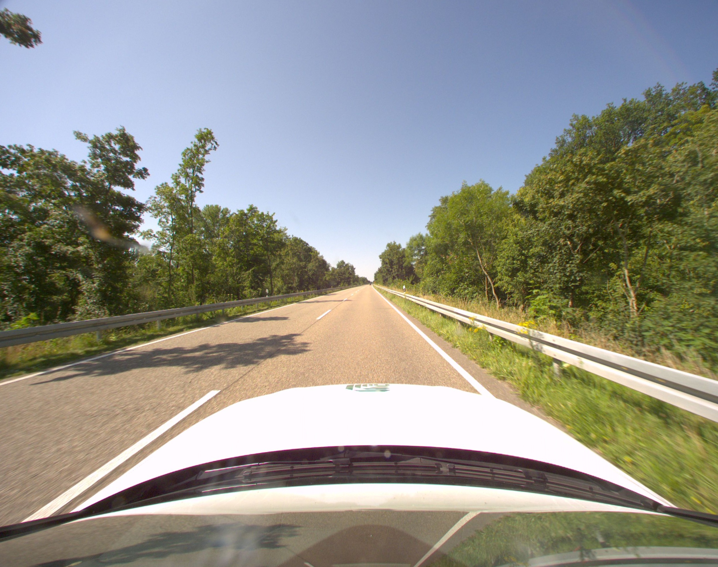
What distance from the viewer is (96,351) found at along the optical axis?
645 cm

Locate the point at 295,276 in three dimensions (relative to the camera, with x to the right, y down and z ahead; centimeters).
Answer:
(-1102, -87, 4348)

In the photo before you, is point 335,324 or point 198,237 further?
point 198,237

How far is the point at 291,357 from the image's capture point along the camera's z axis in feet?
18.7

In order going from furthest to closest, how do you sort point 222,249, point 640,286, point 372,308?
point 222,249 > point 372,308 > point 640,286

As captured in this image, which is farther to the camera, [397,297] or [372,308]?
[397,297]

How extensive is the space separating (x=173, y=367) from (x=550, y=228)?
36.4 feet

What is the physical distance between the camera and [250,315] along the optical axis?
46.4 feet

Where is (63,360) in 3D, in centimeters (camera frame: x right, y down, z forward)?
(-638, 163, 569)

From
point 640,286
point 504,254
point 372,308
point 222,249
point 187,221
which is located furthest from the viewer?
point 222,249

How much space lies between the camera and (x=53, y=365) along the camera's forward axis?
5412mm

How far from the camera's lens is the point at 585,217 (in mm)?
8928

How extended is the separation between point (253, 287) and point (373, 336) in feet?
96.1

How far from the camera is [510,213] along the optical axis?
14.4 meters

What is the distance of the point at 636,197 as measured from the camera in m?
7.20

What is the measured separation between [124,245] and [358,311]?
1118 centimetres

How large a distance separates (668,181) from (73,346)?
16.7 meters

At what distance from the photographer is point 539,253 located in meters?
9.29

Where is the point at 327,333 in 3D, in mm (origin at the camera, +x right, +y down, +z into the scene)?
(-1126, 1584, 8374)

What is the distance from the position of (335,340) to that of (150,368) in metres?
3.89

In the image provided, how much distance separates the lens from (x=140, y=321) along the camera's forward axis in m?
8.22

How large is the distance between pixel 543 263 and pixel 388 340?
7793 millimetres

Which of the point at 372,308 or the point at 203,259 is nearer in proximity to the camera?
the point at 372,308
